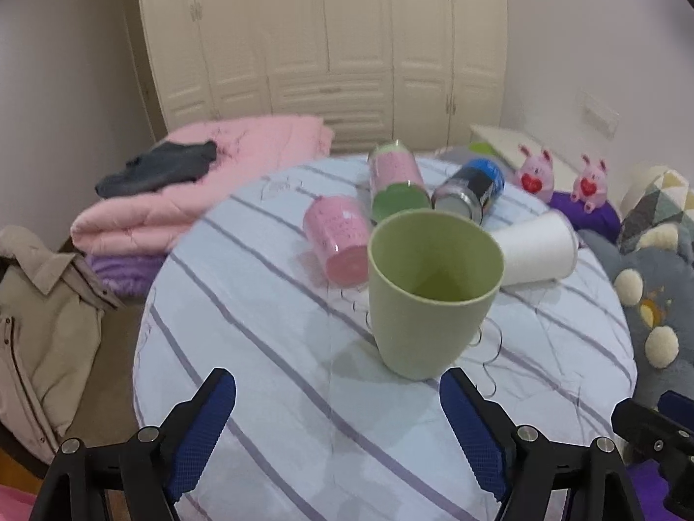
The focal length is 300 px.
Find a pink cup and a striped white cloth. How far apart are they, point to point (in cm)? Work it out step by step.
Pink cup: pixel (335, 225), depth: about 26.2 cm
Striped white cloth: pixel (337, 484), depth: about 16.0 cm
Gap in the image plane: about 17.7 cm
Depth gap = 26.2 - 16.0 = 10.2 cm
Straight-line distance = sqrt(gap in the image plane^2 + depth gap^2) = sqrt(17.7^2 + 10.2^2) = 20.4 cm
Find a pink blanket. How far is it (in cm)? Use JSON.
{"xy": [146, 223], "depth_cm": 82.5}
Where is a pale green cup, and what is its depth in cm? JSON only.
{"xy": [436, 267], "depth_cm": 20.7}
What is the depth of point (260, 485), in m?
0.160
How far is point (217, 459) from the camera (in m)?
0.173
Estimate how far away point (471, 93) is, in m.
1.557
